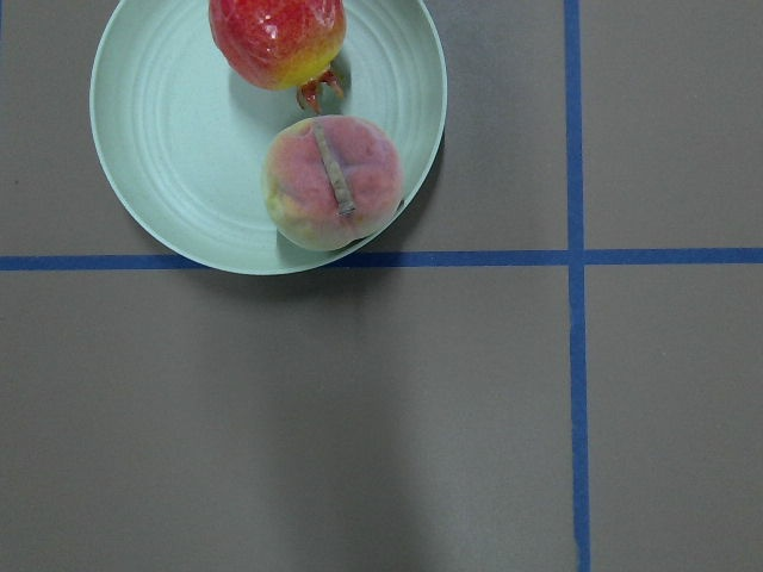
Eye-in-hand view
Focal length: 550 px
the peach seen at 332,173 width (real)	8cm
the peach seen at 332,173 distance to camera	30cm
